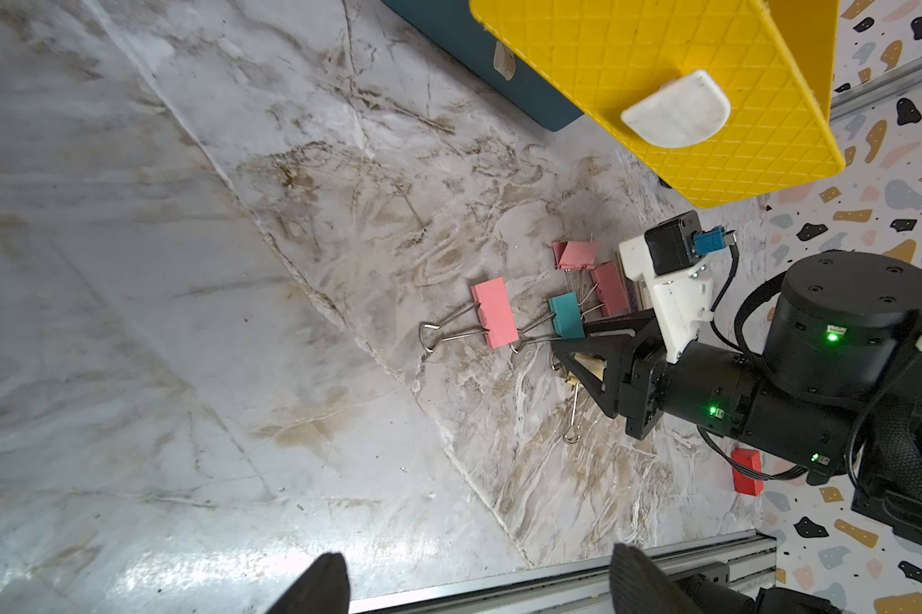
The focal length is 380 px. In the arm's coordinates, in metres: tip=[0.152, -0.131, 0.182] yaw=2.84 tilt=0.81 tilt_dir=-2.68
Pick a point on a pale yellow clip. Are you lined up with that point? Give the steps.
Pale yellow clip: at (590, 367)
Where the gripper would land if lowered vertically: (310, 455)
Offset right in the picture ≈ 0.234 m
Offset up in the picture ≈ 0.052 m
Picture right, in the arm's axes = (cos(yaw), sin(yaw)) = (cos(2.84), sin(2.84)) = (-0.955, 0.297)
Picture up, in the arm's axes = (-sin(yaw), cos(yaw)) = (-0.297, -0.955)
Move = offset right · picture right + offset up · picture up = 0.234 · (-0.955, 0.297) + 0.052 · (-0.297, -0.955) = (-0.239, 0.020) m
New position = tip + move = (0.152, -0.131) + (-0.239, 0.020) = (-0.087, -0.111) m
Length of the move = √((-0.239)² + 0.020²) = 0.240 m
Lined up (within 0.02 m)? 0.240 ≥ 0.02, so no
